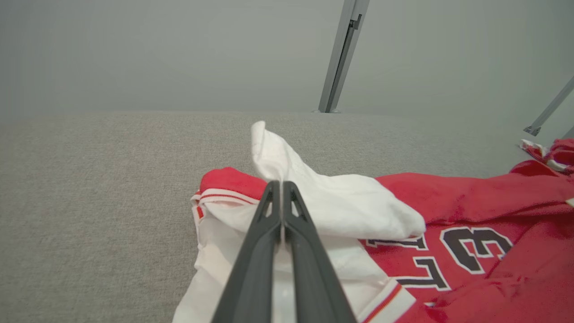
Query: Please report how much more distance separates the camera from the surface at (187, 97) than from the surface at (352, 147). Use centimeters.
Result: 24.5
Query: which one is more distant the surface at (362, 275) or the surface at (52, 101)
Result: surface at (52, 101)
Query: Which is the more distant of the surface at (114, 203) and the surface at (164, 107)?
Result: surface at (164, 107)
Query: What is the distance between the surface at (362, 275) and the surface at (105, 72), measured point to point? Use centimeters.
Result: 59.9
